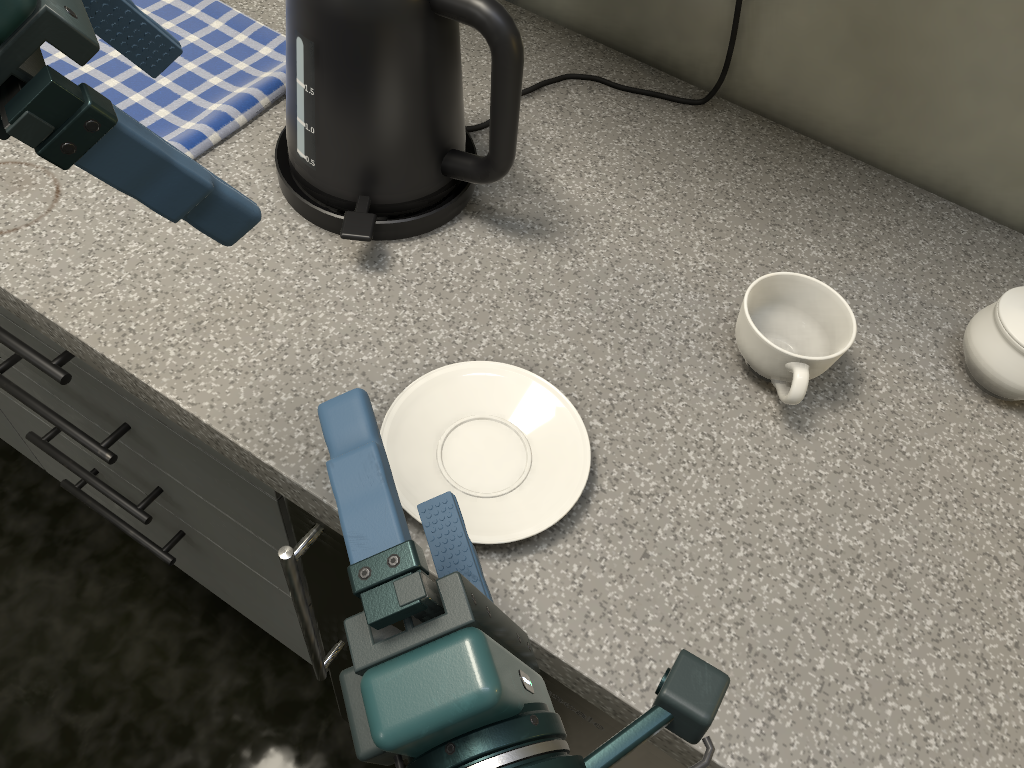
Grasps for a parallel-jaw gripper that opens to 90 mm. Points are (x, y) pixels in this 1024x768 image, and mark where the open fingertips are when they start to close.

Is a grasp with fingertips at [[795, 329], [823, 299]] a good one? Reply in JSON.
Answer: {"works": true}

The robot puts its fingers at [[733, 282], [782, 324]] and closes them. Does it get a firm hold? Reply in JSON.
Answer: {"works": true}

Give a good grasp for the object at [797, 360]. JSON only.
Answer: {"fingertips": [[721, 321], [808, 398]]}

